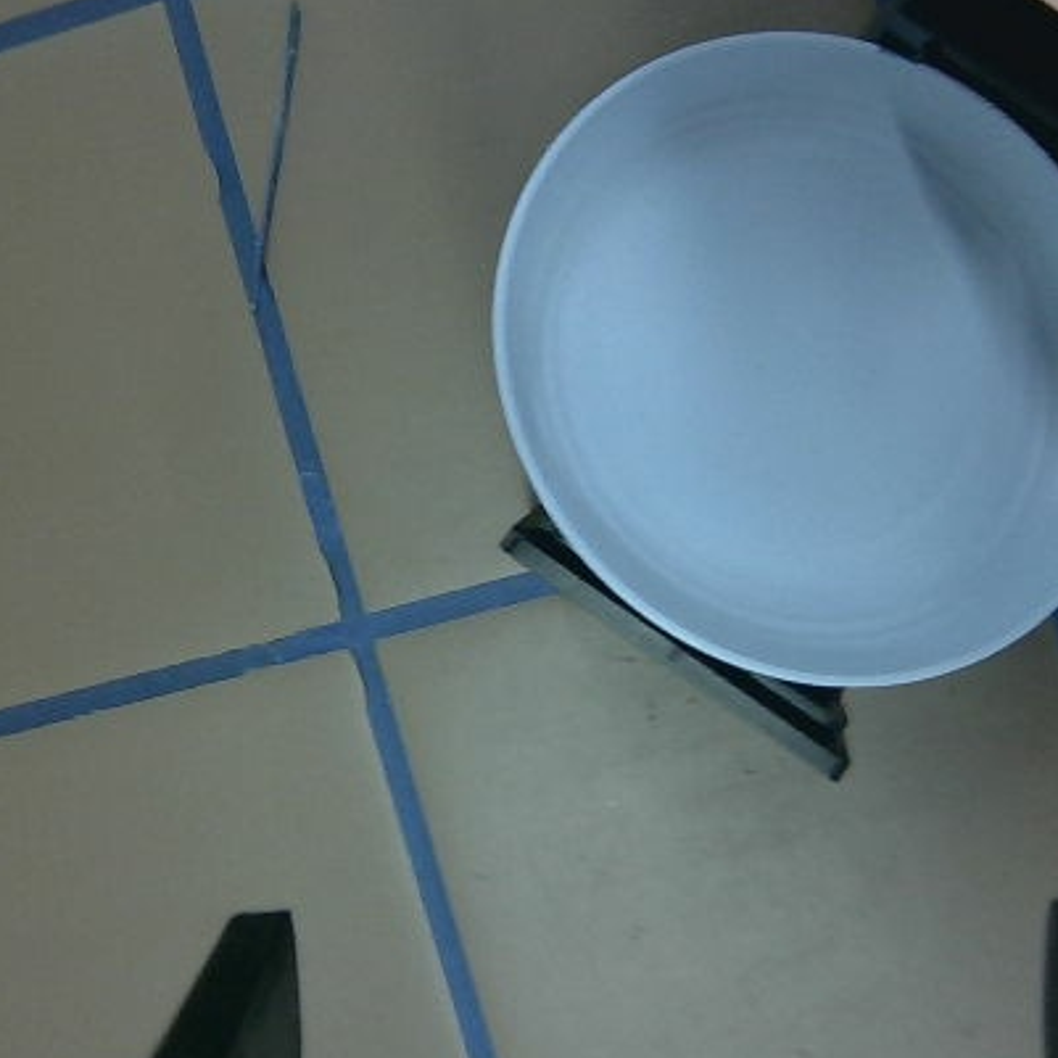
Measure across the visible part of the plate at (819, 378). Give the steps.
True span: about 18.7 cm
Edges: (602, 575), (1033, 144)
Span in the image = sqrt((1033 - 602)^2 + (575 - 144)^2) = 610 px
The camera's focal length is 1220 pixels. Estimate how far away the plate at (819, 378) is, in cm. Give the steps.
Distance from the camera = focal length * true span / span in the image = 1220 * 18.7 / 610 = 37.4 cm
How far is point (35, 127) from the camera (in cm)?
44.0
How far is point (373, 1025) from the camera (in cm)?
44.7
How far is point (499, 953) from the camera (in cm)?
44.1
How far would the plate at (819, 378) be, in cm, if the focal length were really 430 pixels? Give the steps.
Distance from the camera = focal length * true span / span in the image = 430 * 18.7 / 610 = 13.2 cm
